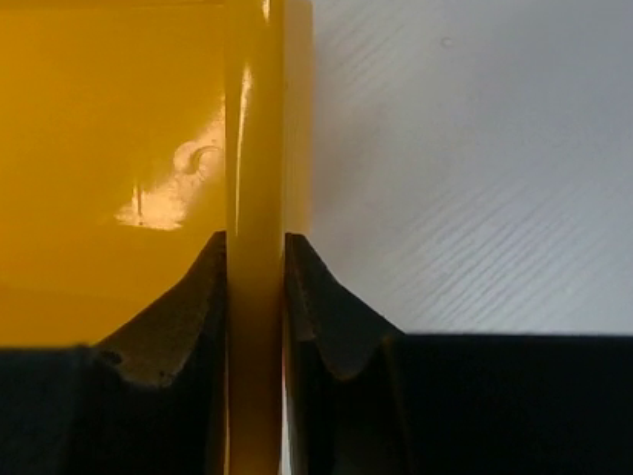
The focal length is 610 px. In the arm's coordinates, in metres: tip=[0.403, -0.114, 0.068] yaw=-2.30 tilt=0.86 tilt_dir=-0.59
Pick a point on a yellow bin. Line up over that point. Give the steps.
Yellow bin: pixel (54, 121)
Where the gripper would land: (261, 233)
Error right in the picture ≈ -0.073 m
Error up in the picture ≈ 0.030 m
Picture right, in the arm's axes = (cos(yaw), sin(yaw)) = (cos(-2.30), sin(-2.30)) = (-0.666, -0.746)
Picture up, in the arm's axes = (-sin(yaw), cos(yaw)) = (0.746, -0.666)
Move = error right × picture right + error up × picture up = -0.073 × (-0.666, -0.746) + 0.030 × (0.746, -0.666) = (0.071, 0.034) m
Goal = tip + move = (0.403, -0.114) + (0.071, 0.034) = (0.474, -0.080) m
Length of the move = √(0.071² + 0.034²) = 0.079 m
Lined up before the move (within 0.02 m)? 0.079 ≥ 0.02, so no
